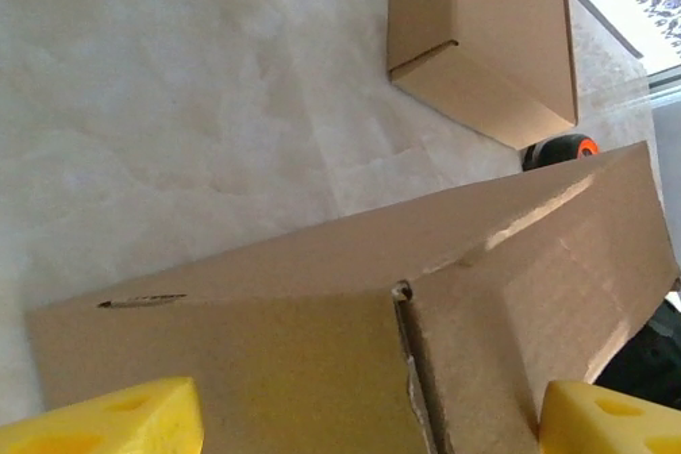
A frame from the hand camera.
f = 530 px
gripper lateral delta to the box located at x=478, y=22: right 6.3 cm
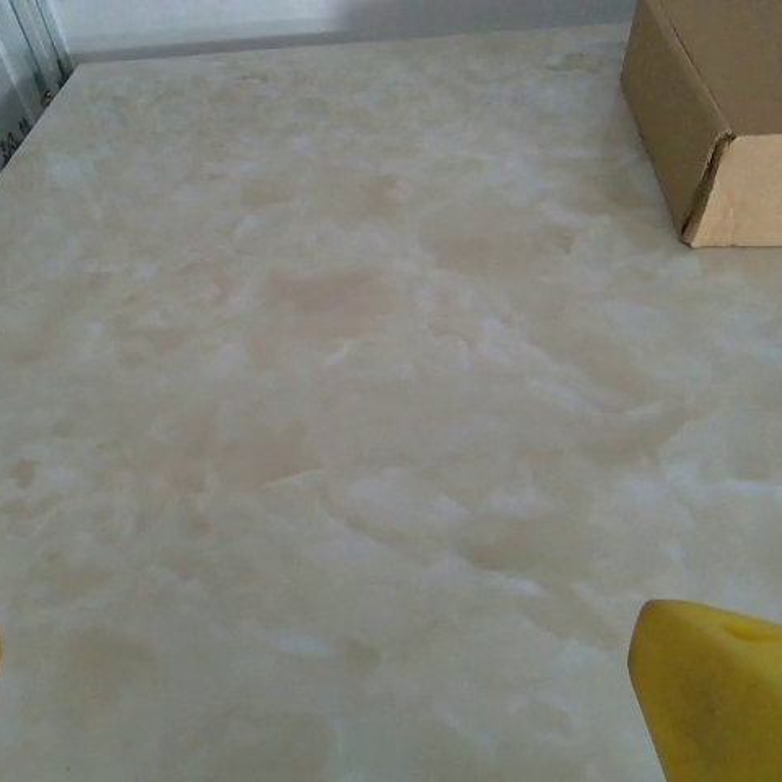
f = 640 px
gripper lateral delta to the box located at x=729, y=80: right 18.0 cm
